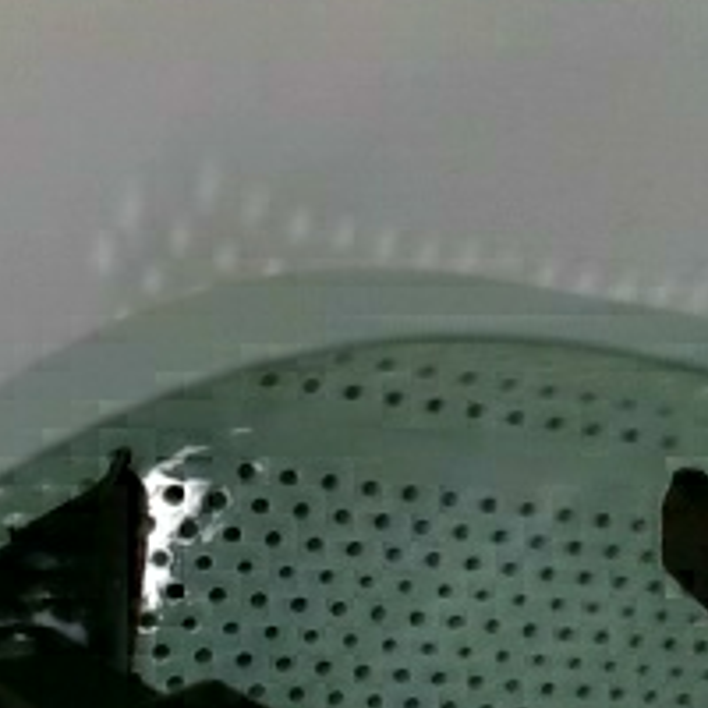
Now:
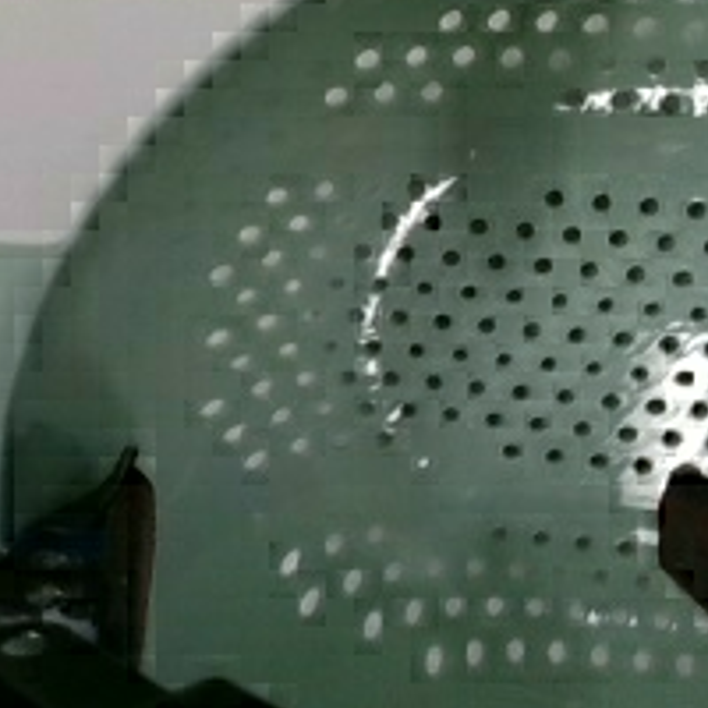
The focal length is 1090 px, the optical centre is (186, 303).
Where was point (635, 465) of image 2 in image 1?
out of view
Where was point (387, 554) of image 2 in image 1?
out of view
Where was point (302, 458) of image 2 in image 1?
out of view
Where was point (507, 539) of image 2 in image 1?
out of view
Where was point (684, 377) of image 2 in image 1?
out of view
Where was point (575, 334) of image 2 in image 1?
out of view
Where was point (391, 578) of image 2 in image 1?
out of view
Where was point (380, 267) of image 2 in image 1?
out of view
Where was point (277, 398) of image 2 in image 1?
out of view
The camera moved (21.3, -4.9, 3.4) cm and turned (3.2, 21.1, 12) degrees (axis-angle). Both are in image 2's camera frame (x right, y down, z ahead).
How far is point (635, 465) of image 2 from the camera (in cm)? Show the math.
Match in image 1: out of view, so can't triangulate
Depth ~ 19.1 cm
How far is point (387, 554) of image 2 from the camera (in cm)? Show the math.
Match in image 1: out of view, so can't triangulate
Depth ~ 19.1 cm
